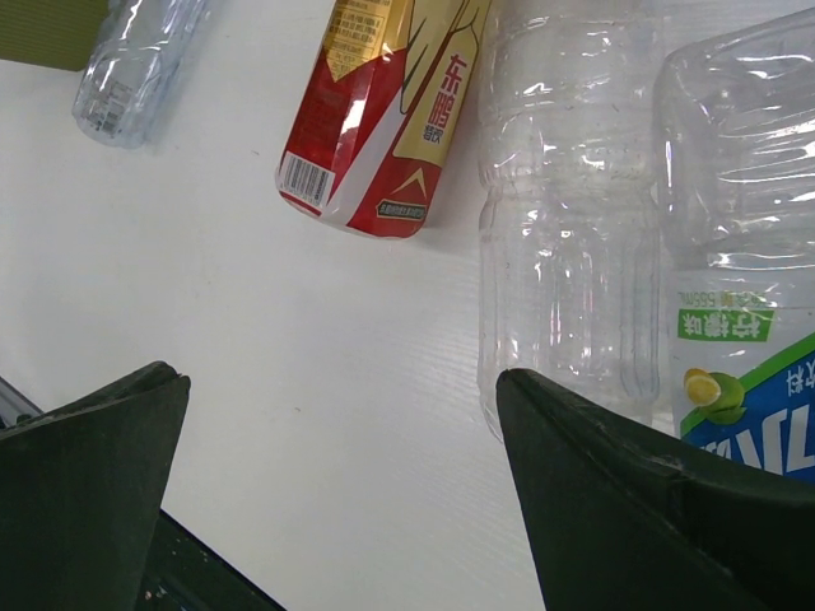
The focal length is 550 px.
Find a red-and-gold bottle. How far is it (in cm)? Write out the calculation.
Location: (380, 115)
Opposite edges: (310, 78), (453, 128)
Span in pixels = √((453 − 310)² + (128 − 78)²) = 151 px
True span ≈ 6.7 cm
Distance = focal length × true span / span in pixels = 550 × 6.7 / 151 = 24.4 cm
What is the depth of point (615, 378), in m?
0.189
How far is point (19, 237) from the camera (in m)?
0.621
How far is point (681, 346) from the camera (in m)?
0.163
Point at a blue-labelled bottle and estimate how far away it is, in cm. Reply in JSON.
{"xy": [793, 345], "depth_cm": 14.2}
